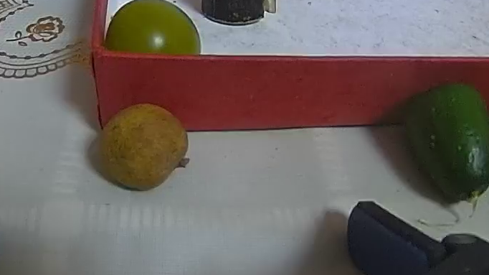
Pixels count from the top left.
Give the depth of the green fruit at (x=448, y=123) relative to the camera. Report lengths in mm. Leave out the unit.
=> 160
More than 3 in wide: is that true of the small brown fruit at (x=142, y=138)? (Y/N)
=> N
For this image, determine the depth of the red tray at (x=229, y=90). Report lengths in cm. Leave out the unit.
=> 17.6
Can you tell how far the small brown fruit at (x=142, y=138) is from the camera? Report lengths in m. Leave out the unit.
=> 0.160
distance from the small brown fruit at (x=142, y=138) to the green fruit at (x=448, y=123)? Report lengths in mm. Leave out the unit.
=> 100
